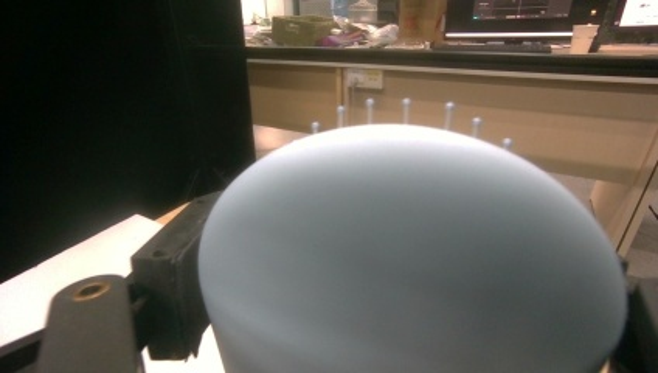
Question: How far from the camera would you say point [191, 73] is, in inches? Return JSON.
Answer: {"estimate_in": 50.0}

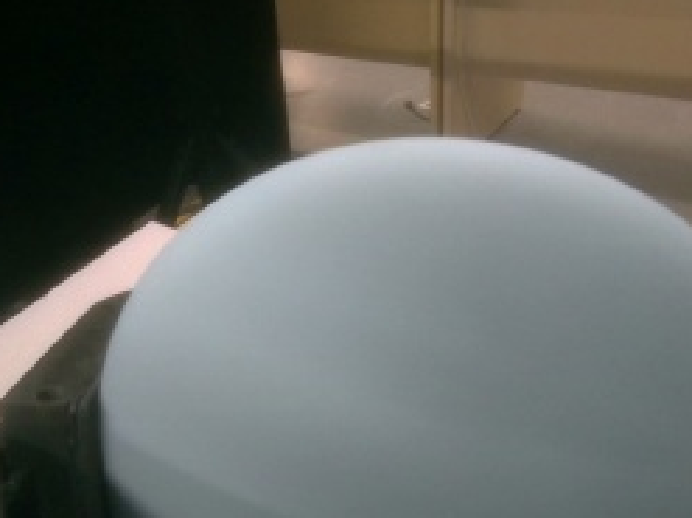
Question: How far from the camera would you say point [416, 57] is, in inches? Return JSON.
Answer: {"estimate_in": 68.5}

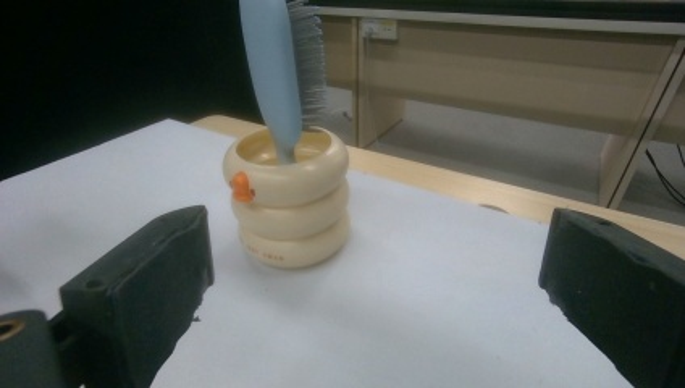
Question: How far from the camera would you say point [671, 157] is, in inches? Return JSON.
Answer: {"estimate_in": 63.6}

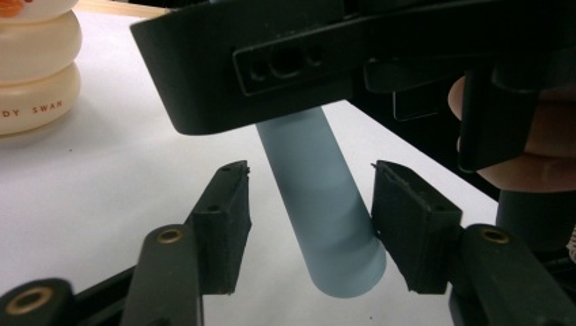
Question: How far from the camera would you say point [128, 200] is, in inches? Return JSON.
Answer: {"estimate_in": 6.8}

